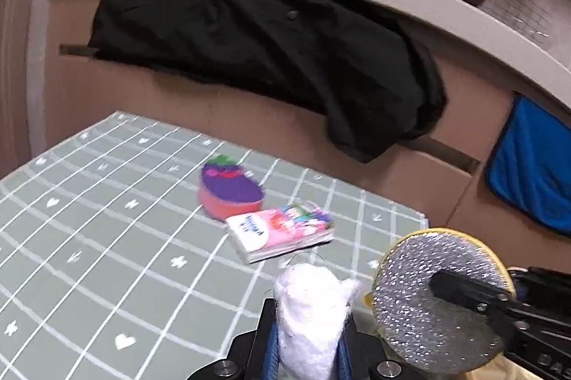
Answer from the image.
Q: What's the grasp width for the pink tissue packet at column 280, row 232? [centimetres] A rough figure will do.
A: 5cm
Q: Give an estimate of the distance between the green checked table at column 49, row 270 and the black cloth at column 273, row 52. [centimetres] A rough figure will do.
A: 38cm
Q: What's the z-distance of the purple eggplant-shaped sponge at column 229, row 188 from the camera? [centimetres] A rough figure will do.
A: 34cm
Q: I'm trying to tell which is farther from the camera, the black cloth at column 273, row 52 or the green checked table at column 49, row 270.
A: The black cloth
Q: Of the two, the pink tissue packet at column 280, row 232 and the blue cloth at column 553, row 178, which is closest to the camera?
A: The pink tissue packet
